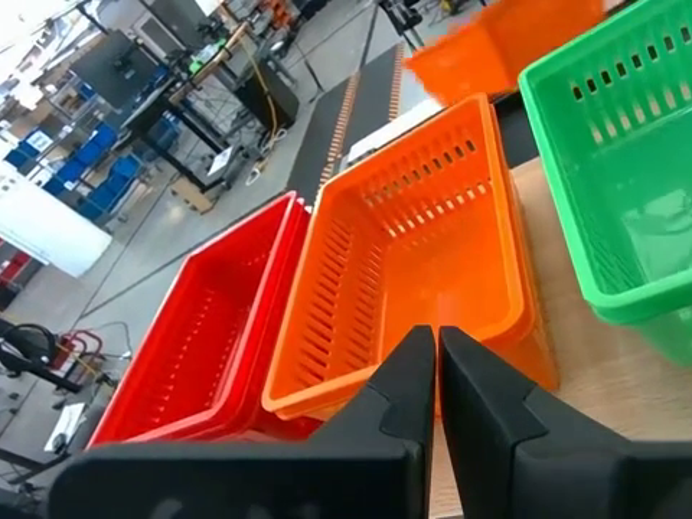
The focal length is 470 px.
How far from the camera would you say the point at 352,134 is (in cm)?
298.3

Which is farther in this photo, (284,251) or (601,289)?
(284,251)

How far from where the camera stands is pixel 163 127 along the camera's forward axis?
4007 millimetres

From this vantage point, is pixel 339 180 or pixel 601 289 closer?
pixel 601 289

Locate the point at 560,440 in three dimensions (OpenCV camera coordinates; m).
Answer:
(0.026, 0.022, 0.055)

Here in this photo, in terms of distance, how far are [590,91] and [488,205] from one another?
3.12 inches

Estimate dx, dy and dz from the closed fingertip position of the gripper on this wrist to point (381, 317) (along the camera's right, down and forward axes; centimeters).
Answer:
(0.0, 1.4, 16.2)

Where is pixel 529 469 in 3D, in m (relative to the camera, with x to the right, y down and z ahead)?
(0.021, 0.024, 0.052)

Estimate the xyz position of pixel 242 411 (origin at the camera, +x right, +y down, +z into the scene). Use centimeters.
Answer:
(-4.3, 6.4, 20.1)

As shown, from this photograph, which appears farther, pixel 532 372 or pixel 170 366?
pixel 170 366

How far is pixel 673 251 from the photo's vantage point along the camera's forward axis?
18.1 centimetres

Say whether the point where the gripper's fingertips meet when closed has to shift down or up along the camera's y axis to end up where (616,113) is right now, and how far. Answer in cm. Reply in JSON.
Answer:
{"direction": "up", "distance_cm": 9.5}

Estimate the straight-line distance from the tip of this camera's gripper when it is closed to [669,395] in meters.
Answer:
0.101

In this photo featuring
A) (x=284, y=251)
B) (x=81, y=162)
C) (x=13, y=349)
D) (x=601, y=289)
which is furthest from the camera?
(x=81, y=162)

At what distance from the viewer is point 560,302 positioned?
0.663 ft

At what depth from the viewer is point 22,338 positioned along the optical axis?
2.952m

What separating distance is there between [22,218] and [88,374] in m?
2.253

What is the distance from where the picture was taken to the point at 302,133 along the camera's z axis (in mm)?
3601

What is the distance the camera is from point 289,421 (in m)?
0.220

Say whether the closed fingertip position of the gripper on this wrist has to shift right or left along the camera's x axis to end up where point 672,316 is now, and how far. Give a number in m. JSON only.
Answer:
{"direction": "right", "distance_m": 0.069}

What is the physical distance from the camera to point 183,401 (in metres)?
0.298

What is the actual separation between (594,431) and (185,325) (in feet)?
0.997

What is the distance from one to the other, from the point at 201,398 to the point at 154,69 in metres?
4.062

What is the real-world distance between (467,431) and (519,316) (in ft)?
0.238

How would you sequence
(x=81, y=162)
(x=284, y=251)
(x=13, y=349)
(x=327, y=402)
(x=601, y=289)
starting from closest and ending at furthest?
1. (x=601, y=289)
2. (x=327, y=402)
3. (x=284, y=251)
4. (x=13, y=349)
5. (x=81, y=162)

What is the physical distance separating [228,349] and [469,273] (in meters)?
0.183

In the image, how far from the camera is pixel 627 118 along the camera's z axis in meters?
0.225
